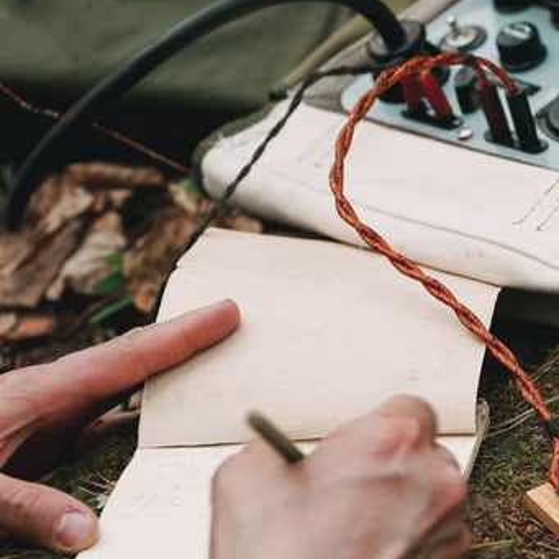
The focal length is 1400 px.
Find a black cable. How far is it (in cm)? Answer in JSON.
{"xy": [184, 40], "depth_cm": 85.3}
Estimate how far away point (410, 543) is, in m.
0.599
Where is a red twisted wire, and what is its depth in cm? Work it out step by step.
Pixel: (409, 263)
Edges: (363, 95), (556, 486)
Span in pixels = sqrt((556 - 363)^2 + (486 - 95)^2) = 436 px
Actual span: about 23.1 cm
Distance = focal length * actual span / span in pixels = 1400 * 23.1 / 436 = 74.2 cm
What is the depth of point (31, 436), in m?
0.756
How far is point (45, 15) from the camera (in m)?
1.140
